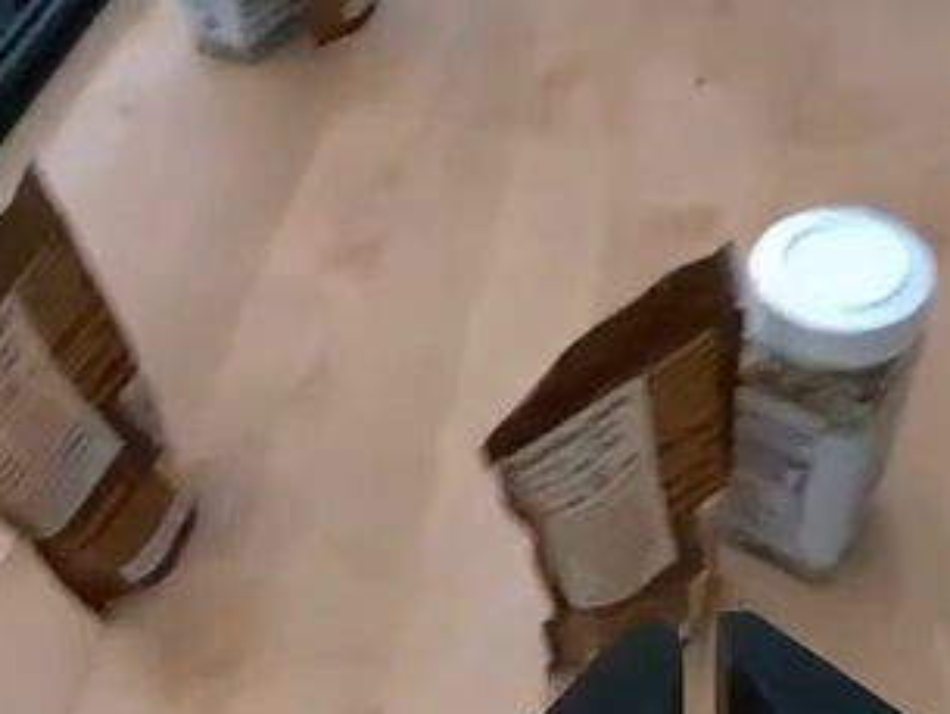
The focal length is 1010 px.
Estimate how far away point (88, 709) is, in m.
0.301
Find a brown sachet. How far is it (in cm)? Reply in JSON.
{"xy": [612, 444], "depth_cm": 23.3}
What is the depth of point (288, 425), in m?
0.363
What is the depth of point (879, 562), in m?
0.316
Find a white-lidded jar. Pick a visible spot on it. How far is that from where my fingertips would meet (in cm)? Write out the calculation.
Where the fingertips would meet: pixel (691, 674), depth ≈ 11.0 cm
White-lidded jar: pixel (842, 266), depth ≈ 24.3 cm
Forward = object depth - fingertip depth = 24.3 - 11.0 = 13.3 cm
Right of the fingertips ≈ 4.9 cm
Down from the fingertips ≈ -7.5 cm
Total distance = √(forward² + right² + down²) = √(13.3² + 4.9² + (-7.5)²) = 16.0 cm
